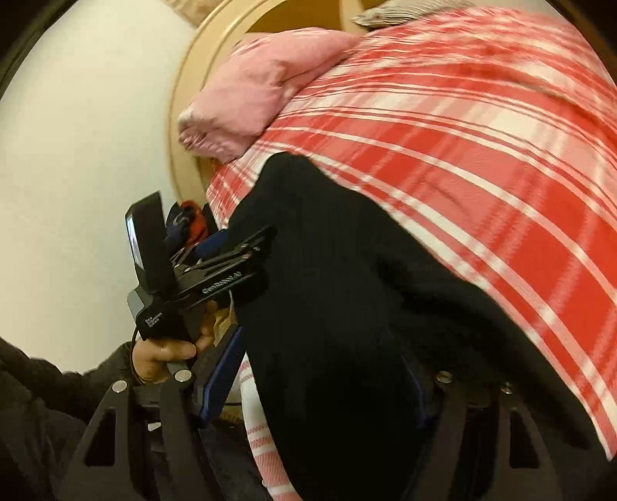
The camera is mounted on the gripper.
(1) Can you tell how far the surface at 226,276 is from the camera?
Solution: The depth is 0.186 metres.
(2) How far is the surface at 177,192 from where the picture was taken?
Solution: 0.868 metres, roughly.
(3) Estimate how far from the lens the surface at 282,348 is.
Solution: It's 0.155 metres away.
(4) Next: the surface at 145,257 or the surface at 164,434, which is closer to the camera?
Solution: The surface at 164,434 sits closer.
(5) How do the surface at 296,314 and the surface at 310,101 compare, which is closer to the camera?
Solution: The surface at 296,314 is the nearer one.
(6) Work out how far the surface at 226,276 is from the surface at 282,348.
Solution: 0.076 metres or so.
